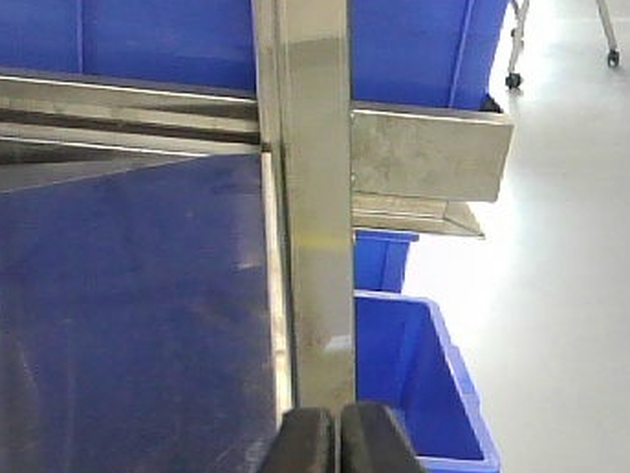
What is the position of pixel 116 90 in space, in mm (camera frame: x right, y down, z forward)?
(-141, -103, 647)

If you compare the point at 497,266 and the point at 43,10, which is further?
the point at 497,266

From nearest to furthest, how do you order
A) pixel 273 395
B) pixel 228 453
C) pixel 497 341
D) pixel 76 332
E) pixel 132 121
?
pixel 228 453 → pixel 273 395 → pixel 76 332 → pixel 132 121 → pixel 497 341

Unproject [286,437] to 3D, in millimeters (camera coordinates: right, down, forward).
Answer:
(-4, 25, 111)

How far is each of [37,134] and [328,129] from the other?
7.95 inches

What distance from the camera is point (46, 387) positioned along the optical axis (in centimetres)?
37.5

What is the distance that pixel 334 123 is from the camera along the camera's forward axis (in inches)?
24.16

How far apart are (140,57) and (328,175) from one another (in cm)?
17.7

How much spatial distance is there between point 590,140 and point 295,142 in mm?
2321

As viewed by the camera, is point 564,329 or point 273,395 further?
point 564,329

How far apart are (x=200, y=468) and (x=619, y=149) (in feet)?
8.45

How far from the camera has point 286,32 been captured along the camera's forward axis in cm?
58.7

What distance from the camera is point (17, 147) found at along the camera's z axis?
0.62m

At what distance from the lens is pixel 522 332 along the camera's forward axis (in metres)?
1.81

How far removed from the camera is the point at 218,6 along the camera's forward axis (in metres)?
0.67

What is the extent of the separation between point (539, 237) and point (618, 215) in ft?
0.83

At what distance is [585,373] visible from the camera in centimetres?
168.2

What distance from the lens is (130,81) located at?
0.66 meters

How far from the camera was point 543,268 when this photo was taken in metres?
2.05

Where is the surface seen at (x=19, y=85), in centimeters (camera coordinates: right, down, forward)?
(-20.7, -10.6, 64.4)

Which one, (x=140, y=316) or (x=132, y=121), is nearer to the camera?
(x=140, y=316)

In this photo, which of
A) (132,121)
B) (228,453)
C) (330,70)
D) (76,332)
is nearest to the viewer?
(228,453)

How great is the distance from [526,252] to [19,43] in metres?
1.62
